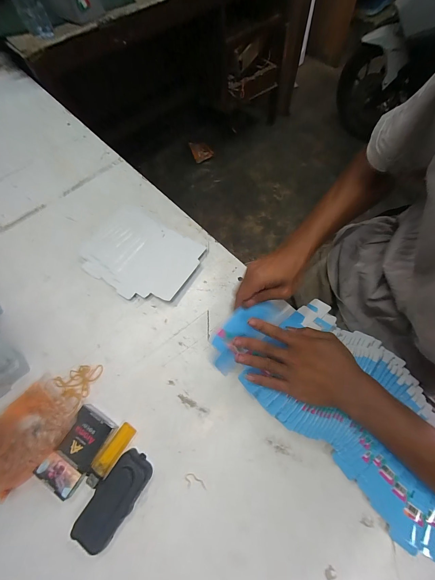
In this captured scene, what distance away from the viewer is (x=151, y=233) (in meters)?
0.519

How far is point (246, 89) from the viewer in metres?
1.208

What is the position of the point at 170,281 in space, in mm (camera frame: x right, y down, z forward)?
(-84, -18, 472)

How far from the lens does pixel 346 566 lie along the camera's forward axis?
310mm

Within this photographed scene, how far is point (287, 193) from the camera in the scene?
4.328 ft

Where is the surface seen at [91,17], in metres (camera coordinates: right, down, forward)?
(-0.353, -0.782, 0.708)

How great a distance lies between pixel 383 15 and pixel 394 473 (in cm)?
238.1

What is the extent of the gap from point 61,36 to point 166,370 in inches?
37.86

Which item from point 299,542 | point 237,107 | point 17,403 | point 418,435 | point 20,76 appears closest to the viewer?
point 418,435

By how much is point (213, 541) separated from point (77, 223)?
0.584 meters

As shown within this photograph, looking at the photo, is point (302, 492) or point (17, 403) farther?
point (17, 403)

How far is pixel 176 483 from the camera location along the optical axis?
361mm

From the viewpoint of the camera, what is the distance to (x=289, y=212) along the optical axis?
136.4cm

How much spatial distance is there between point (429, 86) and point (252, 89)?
133.8cm

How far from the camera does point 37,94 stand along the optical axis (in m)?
0.716

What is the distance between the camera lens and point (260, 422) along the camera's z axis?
380 millimetres

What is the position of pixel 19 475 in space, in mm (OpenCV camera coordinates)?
(-257, 242, 362)

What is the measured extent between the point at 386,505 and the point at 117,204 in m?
0.679

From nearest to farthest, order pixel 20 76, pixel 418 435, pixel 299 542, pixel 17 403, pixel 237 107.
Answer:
pixel 418 435 → pixel 299 542 → pixel 17 403 → pixel 20 76 → pixel 237 107

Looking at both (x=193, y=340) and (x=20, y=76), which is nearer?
(x=193, y=340)

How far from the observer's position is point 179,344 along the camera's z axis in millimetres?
436

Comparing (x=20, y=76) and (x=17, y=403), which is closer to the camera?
(x=17, y=403)

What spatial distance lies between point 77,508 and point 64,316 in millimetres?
283
